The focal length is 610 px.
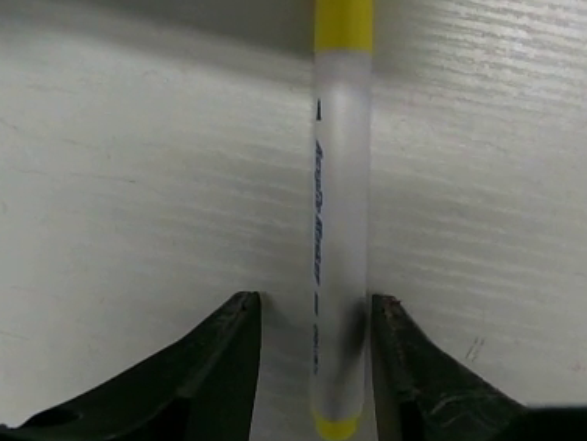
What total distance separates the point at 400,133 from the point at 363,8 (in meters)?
0.029

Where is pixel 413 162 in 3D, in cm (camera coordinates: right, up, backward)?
(2.9, 1.4, -14.4)

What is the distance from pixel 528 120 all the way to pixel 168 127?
0.085 metres

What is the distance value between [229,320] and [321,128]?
4.9cm

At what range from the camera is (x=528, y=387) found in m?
0.149

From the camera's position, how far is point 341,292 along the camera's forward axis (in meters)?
0.146

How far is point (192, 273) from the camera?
0.509 ft

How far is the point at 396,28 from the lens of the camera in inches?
5.50

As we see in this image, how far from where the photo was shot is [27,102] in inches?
6.04

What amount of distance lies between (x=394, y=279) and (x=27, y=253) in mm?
93

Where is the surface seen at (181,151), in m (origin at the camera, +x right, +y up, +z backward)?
(-0.027, 0.016, -0.150)

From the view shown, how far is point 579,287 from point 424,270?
0.038 metres

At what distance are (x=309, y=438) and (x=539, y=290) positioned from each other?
0.230ft

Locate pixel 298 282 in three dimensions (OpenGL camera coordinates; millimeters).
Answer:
(1, -16, -152)

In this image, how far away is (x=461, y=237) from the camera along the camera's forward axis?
0.145m

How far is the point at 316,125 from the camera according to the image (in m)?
0.143

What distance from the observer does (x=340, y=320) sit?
0.483 feet

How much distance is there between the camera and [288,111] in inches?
5.73
